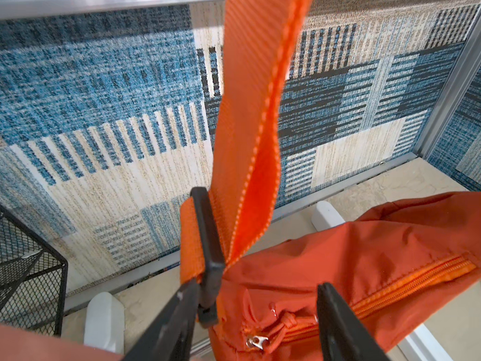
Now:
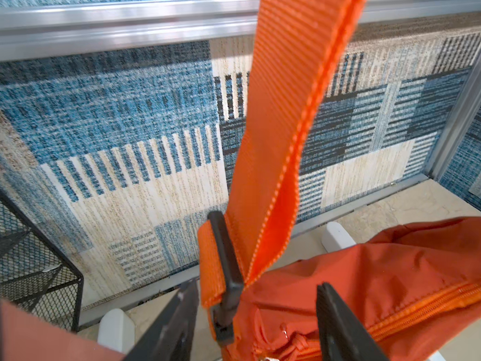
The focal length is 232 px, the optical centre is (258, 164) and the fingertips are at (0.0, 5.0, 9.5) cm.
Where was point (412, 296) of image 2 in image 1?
[399, 272]
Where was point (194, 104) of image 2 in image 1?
[176, 79]
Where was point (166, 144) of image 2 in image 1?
[147, 122]
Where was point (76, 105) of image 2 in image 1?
[44, 80]
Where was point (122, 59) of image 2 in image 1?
[91, 27]
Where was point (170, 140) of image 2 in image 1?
[152, 118]
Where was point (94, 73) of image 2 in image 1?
[61, 43]
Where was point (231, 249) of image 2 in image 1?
[213, 228]
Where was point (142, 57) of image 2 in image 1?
[115, 25]
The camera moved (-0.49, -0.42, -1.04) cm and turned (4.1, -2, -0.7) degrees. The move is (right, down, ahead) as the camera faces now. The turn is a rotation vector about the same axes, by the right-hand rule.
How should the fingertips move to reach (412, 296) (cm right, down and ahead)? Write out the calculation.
In image 1: (399, 272)
Lens distortion: small
Corrected for the turn = (399, 272) rotated by (-4.1, 2, 0.7) degrees = (414, 298)
Shift in x = 414 − 412 = 2 px, too small to triangulate
Depth ≈ 21.0 cm
Right of the camera ≈ 14.0 cm
Down from the camera ≈ 11.2 cm
From the fingertips = (right, down, depth) − fingertips = (14.0, 11.2, 21.0) − (0.0, 5.0, 9.5) = (14.0, 6.2, 11.5) cm
If I closed now, would that point be between the fingertips? no
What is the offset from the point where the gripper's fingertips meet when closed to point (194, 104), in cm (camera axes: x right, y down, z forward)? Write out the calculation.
In image 1: (176, 79)
Lens distortion: small
Corrected for the turn = (176, 79) rotated by (-4.1, 2, 0.7) degrees = (188, 97)
Shift in y = 97 − 104 = -7 px, too small to triangulate
Depth ≈ 29.1 cm
Right of the camera ≈ -8.0 cm
Down from the camera ≈ -7.0 cm
From the fingertips = (right, down, depth) − fingertips = (-8.0, -7.0, 29.1) − (0.0, 5.0, 9.5) = (-8.0, -12.0, 19.6) cm
If I closed now, would that point be between the fingertips? no
